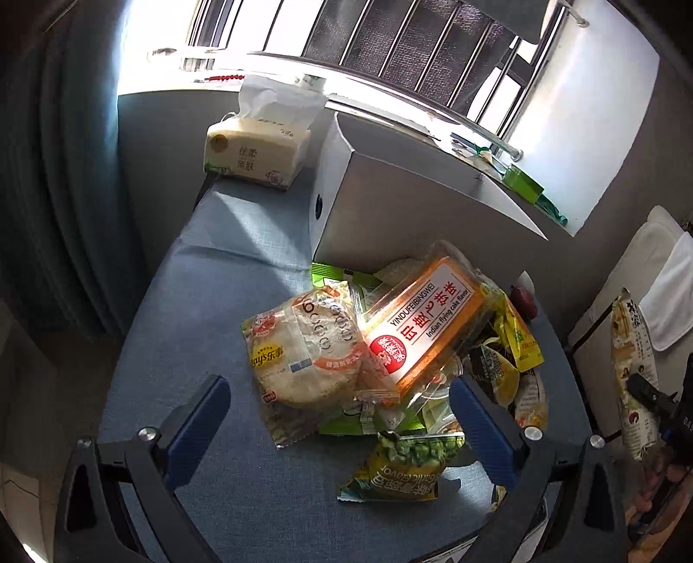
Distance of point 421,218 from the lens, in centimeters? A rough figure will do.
Roughly 23cm.
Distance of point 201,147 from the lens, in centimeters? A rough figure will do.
Roughly 36cm.
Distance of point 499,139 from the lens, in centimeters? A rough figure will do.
Roughly 73cm.
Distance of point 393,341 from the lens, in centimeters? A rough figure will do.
Roughly 17cm.
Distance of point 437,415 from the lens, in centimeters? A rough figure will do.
Roughly 16cm.
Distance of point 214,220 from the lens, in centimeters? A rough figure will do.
Roughly 26cm.
